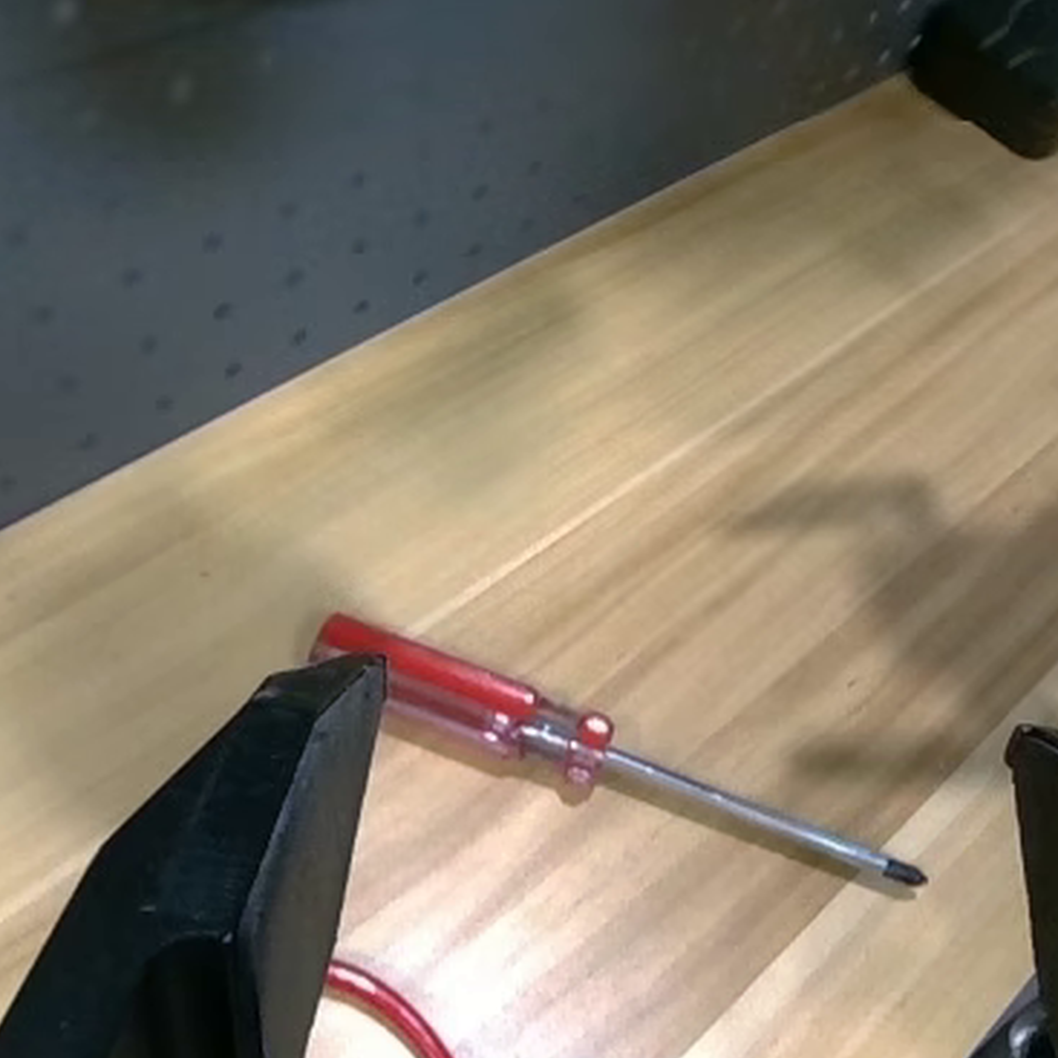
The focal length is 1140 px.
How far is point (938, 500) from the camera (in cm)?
38.6
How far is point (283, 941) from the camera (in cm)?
8.9
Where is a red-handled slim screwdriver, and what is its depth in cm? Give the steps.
Location: (503, 713)
Edges: (315, 643), (925, 882)
Span in the image = √((925 − 315)² + (882 − 643)²) = 655 px
Physical span ≈ 17.8 cm
Depth = focal length × physical span ÷ span in the image = 1140 × 17.8 ÷ 655 = 31.0 cm
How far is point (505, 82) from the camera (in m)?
0.35
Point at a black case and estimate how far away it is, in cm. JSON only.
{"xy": [1027, 56], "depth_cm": 47.7}
